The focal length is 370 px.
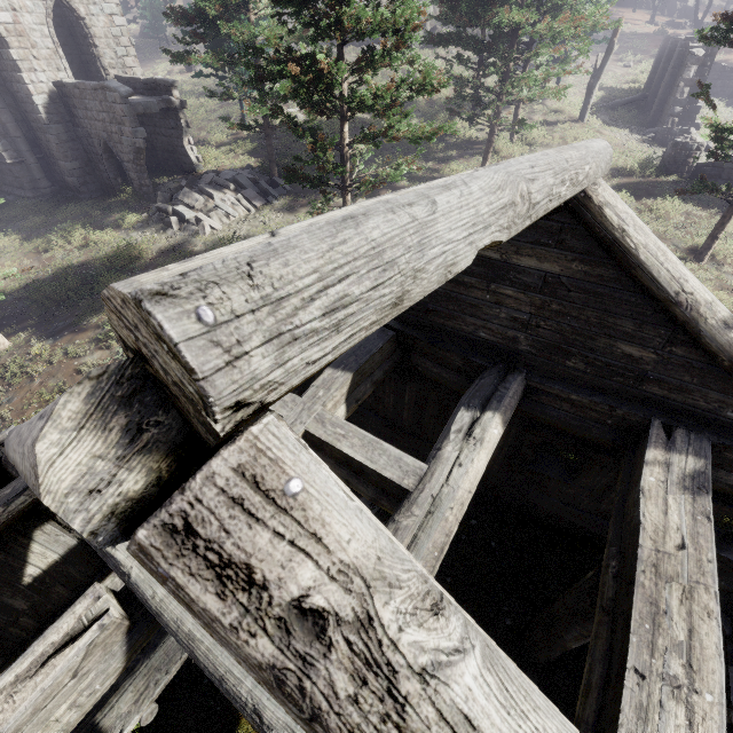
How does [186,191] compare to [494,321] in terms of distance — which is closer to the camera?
[494,321]

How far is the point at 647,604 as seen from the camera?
3.11m

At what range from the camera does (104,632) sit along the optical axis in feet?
10.1

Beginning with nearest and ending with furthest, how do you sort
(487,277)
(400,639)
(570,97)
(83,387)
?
1. (400,639)
2. (83,387)
3. (487,277)
4. (570,97)

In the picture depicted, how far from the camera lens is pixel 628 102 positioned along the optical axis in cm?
2856

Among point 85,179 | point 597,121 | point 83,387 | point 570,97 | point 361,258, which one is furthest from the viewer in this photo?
point 570,97

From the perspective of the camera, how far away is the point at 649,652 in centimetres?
288

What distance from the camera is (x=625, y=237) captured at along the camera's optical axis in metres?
3.91

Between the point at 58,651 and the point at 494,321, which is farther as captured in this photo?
the point at 494,321

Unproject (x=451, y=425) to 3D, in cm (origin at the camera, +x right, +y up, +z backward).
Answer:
(108, -74, -462)

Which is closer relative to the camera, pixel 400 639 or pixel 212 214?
pixel 400 639

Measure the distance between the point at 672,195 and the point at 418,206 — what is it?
23041 millimetres

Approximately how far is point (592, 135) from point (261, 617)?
2890 centimetres

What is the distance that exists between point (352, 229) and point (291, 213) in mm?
17373

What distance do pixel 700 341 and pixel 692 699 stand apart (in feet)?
10.7

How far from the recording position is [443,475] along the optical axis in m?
4.07

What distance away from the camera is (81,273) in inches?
604

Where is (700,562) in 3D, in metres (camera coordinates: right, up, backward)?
(3.03, -1.78, -3.33)

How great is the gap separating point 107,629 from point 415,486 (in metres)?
3.00

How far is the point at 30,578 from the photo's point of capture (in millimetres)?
5059

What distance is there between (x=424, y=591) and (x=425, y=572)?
13 cm

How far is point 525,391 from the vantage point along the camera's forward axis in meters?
5.52

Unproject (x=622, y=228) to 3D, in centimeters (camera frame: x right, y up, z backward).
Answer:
(272, 147, -390)
